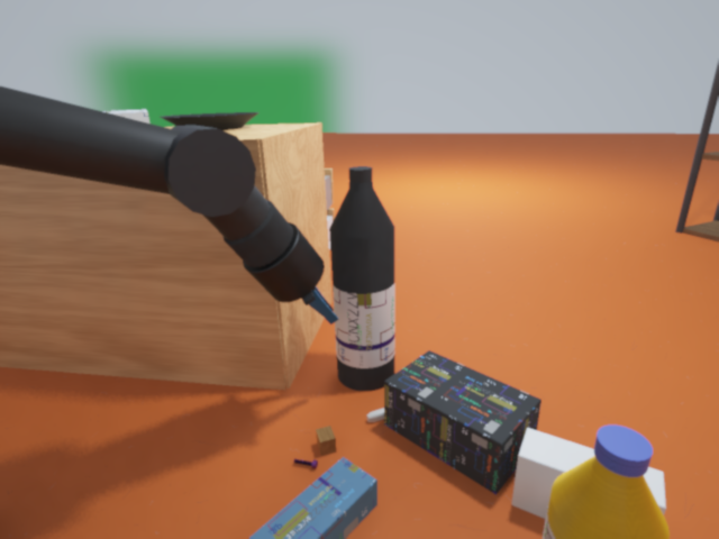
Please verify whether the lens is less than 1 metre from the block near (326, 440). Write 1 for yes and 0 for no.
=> 1
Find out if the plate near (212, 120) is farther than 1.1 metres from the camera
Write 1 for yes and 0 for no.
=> 0
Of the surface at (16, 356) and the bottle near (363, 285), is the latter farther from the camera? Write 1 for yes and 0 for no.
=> 0
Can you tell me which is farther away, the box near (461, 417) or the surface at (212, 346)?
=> surface at (212, 346)
